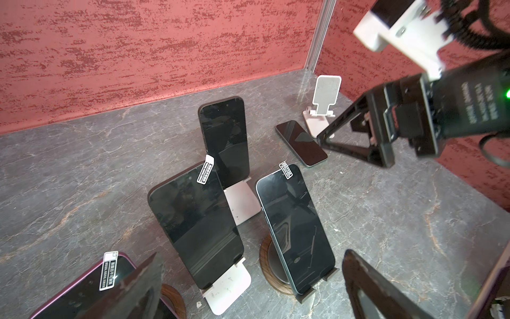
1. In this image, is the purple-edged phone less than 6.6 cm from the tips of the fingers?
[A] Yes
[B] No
[B] No
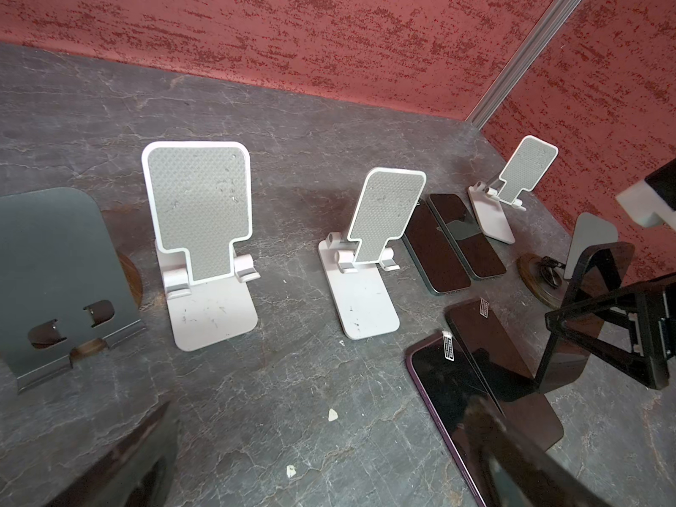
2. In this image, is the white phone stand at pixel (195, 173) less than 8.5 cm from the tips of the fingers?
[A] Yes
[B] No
[B] No
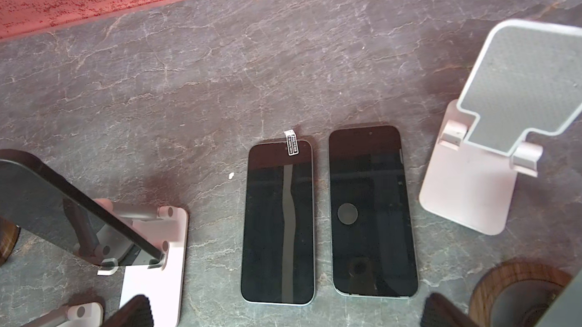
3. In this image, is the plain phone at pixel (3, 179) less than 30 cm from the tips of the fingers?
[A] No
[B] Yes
[B] Yes
